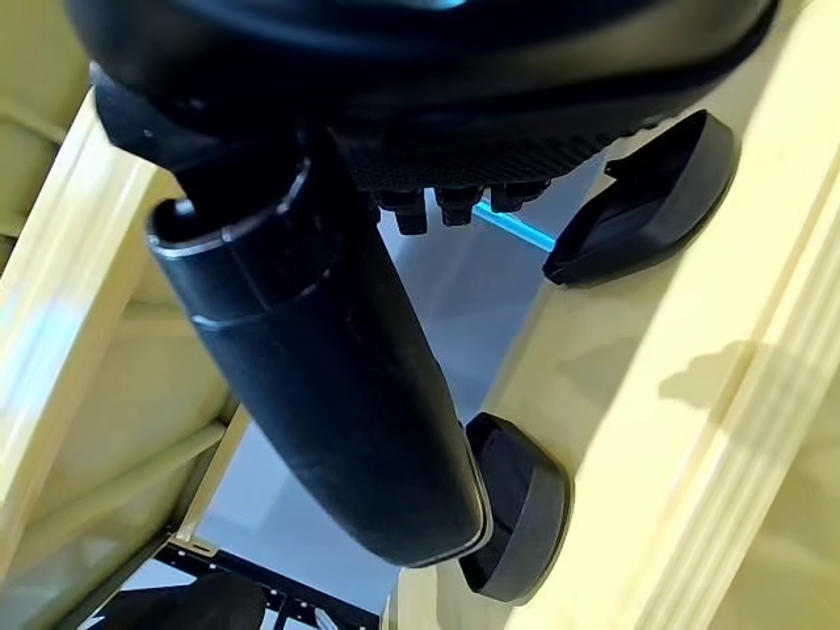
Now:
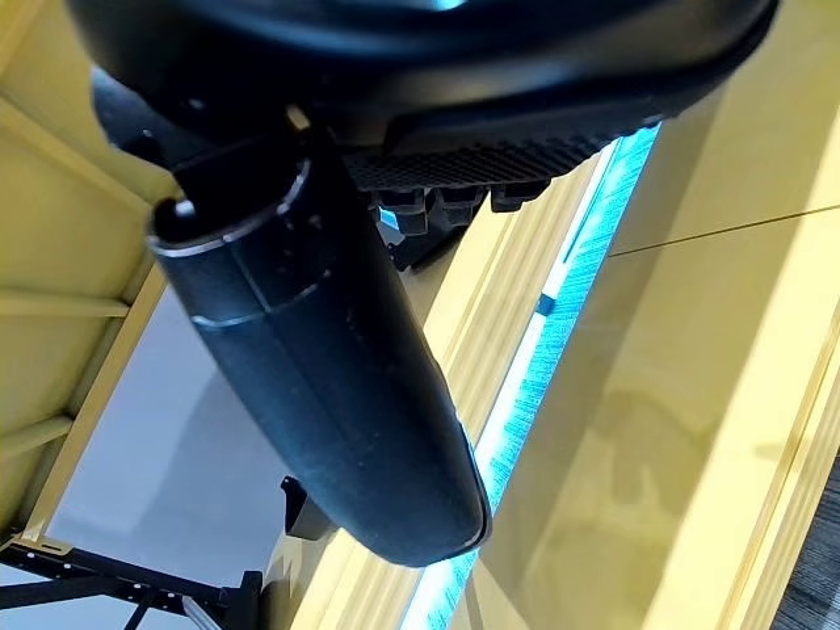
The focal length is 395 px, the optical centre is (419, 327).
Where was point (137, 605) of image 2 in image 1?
[277, 614]
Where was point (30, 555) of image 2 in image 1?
[181, 554]
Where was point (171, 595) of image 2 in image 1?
[303, 604]
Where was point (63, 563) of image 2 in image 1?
[209, 564]
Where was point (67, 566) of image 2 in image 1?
[212, 566]
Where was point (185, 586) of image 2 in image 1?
[317, 596]
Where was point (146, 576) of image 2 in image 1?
[282, 583]
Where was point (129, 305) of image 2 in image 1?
hidden
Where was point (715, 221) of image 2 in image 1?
out of view
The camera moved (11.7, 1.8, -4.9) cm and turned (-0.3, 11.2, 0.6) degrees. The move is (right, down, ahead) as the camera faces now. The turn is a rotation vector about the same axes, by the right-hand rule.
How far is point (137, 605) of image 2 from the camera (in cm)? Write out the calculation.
Same point in image 1: (277, 614)
Lens distortion: small
Corrected for the turn = (277, 614) rotated by (0.3, -11.2, -0.6) degrees = (186, 640)
Shift in x = 186 − 137 = 49 px
Pixels from centre = 186 − 419 = -233 px
Depth = (focal length × move right − pixels from centre × move ahead) / shift = (395 × 11.7 − (-233) × (-4.9)) / 49 = (4621.5 − 1141.7) / 49 = 3479.8 / 49 = 71.0 cm
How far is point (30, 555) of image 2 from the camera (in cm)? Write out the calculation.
Same point in image 1: (181, 554)
Lens distortion: too large to triangulate
Depth by eye ≈ 67.1 cm
